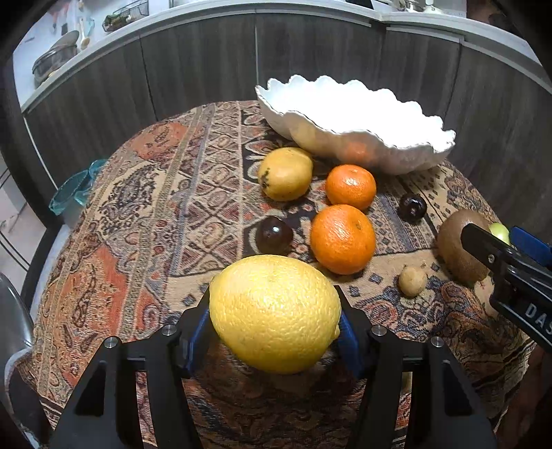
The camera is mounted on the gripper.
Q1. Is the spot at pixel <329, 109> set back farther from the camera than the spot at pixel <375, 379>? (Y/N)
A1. Y

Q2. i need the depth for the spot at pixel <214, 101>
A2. around 63.0 centimetres

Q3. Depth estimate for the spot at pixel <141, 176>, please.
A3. around 21.7 centimetres

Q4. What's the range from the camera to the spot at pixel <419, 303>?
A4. around 12.3 centimetres

